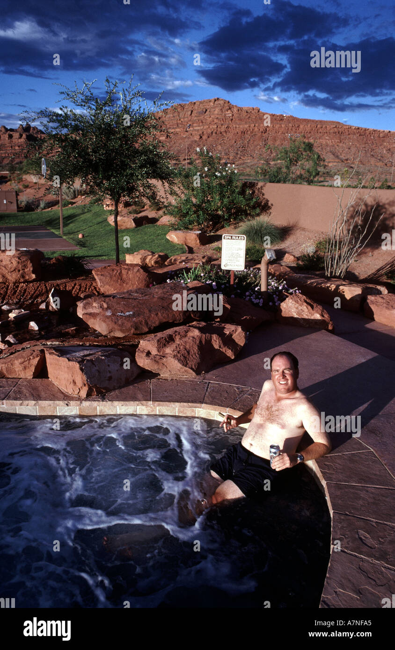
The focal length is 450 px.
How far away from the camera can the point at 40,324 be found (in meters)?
6.73

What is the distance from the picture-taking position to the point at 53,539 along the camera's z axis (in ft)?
11.0

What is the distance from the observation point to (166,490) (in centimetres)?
380

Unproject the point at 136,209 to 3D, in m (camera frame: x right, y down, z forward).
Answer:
(-2.78, -5.27, 20.45)

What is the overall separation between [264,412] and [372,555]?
1.25m

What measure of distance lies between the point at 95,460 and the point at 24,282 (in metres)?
4.61

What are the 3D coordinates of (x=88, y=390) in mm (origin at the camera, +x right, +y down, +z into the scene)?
(-1095, 659, 4504)

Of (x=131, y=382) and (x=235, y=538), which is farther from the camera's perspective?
(x=131, y=382)

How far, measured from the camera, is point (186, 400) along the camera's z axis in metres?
4.43

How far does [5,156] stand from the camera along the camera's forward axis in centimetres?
6375

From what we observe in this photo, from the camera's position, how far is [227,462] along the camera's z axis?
3.71 metres

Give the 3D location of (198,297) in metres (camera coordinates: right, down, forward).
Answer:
(0.01, -0.38, 6.12)

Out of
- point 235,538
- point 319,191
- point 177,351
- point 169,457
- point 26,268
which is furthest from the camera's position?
point 319,191

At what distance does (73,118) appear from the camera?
9367 mm

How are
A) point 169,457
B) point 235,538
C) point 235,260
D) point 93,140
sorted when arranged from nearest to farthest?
1. point 235,538
2. point 169,457
3. point 235,260
4. point 93,140

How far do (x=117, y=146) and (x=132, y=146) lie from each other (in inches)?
17.5

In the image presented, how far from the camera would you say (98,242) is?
1577cm

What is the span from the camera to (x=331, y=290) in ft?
27.6

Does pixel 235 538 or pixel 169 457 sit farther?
pixel 169 457

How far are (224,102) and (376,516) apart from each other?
77553 millimetres

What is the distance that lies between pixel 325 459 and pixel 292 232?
1278 cm

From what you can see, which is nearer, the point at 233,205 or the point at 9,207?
the point at 233,205
